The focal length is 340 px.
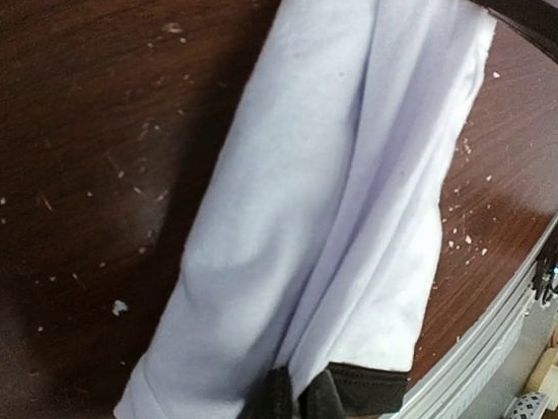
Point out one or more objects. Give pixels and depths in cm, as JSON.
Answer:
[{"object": "underwear", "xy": [337, 190], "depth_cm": 8.8}]

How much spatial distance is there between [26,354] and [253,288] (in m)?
0.069

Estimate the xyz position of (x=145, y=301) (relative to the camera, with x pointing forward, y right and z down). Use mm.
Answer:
(90, -38, 26)

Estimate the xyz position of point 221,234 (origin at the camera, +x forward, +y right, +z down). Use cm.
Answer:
(8.3, -1.4, 0.6)

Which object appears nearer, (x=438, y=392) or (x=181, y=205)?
(x=181, y=205)

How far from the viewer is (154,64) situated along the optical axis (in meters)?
0.077

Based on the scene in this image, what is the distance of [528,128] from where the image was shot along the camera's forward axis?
213 mm

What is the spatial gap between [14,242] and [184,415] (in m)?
0.066

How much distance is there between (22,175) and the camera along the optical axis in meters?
0.066

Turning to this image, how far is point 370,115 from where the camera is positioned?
8.6 cm

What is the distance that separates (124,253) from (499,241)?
247 millimetres

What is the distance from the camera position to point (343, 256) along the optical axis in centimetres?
8.5

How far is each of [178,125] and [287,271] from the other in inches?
1.85

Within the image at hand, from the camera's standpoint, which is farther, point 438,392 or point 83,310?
point 438,392

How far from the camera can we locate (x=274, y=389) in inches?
3.14

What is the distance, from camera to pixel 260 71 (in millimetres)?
84

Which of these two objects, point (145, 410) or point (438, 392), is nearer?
point (145, 410)

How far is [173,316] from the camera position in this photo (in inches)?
3.44
